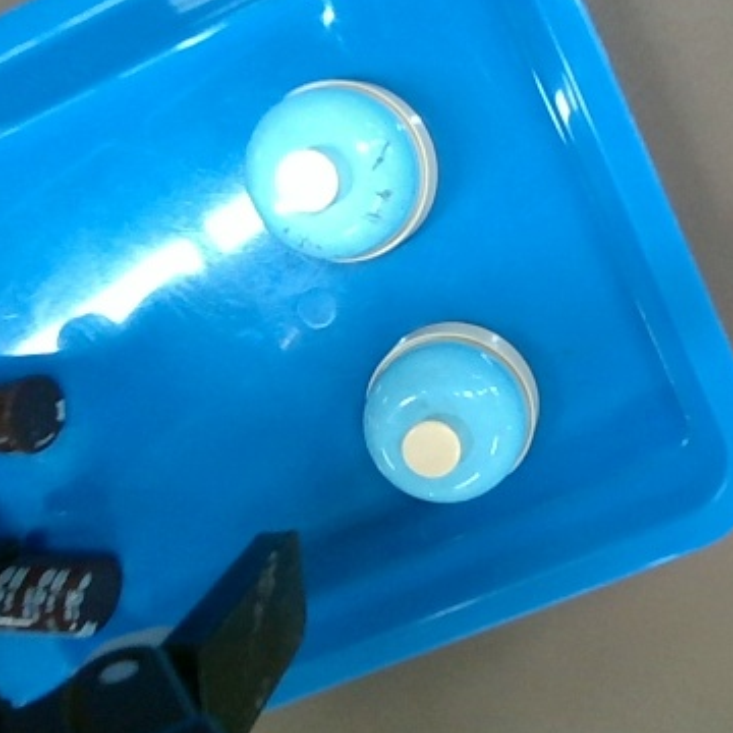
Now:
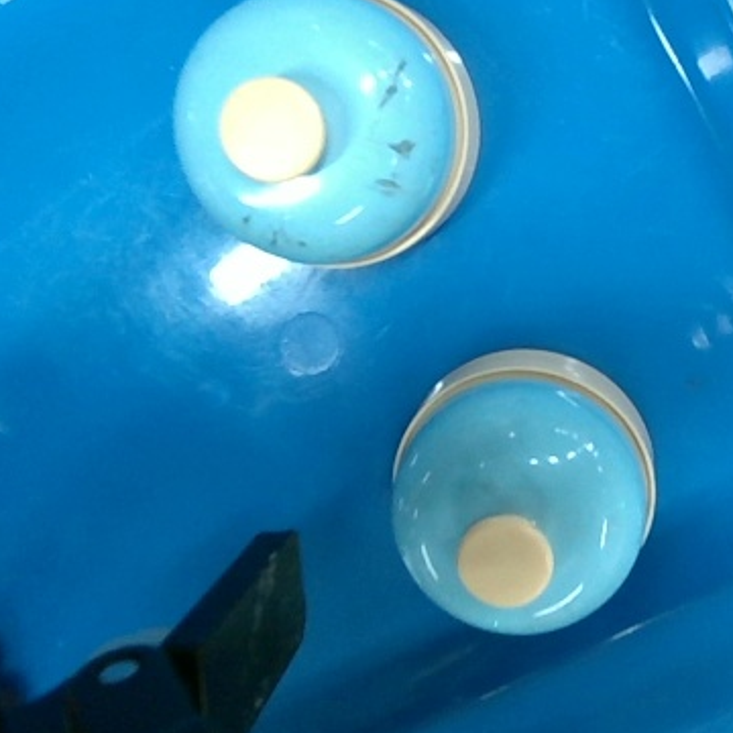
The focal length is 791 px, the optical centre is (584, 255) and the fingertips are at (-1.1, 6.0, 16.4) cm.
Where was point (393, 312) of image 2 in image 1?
[374, 291]
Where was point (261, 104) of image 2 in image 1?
[301, 164]
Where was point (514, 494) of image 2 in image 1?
[440, 410]
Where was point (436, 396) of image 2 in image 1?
[399, 347]
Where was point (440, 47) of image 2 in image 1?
[408, 117]
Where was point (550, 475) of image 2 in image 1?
[464, 401]
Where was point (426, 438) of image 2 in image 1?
[387, 375]
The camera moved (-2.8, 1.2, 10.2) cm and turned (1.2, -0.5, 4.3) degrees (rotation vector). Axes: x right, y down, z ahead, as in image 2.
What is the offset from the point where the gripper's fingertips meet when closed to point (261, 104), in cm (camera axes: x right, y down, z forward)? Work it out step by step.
Match in image 1: (301, 164)
Lens distortion: small
Corrected for the turn = (301, 164) rotated by (-1.2, 0.5, -4.3) degrees = (304, 202)
Disparity in y = 202 − 104 = 98 px
Pixels from centre = 202 − 255 = -53 px
Depth = (focal length × move down − pixels from centre × move ahead) / disparity = (791 × 1.2 − (-53) × 10.2) / 98 = (949.2 − (-540.6)) / 98 = 1489.8 / 98 = 15.2 cm
Right of the camera = (x − centre x) × depth / focal length = (261 − 584) × 15.2 / 791 = -6.2 cm
Down from the camera = (y − centre y) × depth / focal length = (104 − 255) × 15.2 / 791 = -2.9 cm
From the fingertips = (right, down, depth) − fingertips = (-6.2, -2.9, 15.2) − (-1.1, 6.0, 16.4) = (-5.1, -8.9, -1.2) cm
Between the fingers? no
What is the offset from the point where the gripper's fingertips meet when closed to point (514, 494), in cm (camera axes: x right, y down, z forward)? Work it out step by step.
Match in image 1: (440, 410)
Lens distortion: small
Corrected for the turn = (440, 410) rotated by (-1.2, 0.5, -4.3) degrees = (459, 437)
Disparity in y = 437 − 494 = -57 px
Pixels from centre = 437 − 255 = 182 px
Depth = (focal length × move down − pixels from centre × move ahead) / disparity = (791 × 1.2 − 182 × 10.2) / (-57) = (949.2 − 1856.4) / (-57) = -907.2 / (-57) = 15.9 cm
Right of the camera = (x − centre x) × depth / focal length = (514 − 584) × 15.9 / 791 = -1.4 cm
Down from the camera = (y − centre y) × depth / focal length = (494 − 255) × 15.9 / 791 = 4.8 cm
From the fingertips = (right, down, depth) − fingertips = (-1.4, 4.8, 15.9) − (-1.1, 6.0, 16.4) = (-0.3, -1.2, -0.5) cm
Between the fingers? maybe
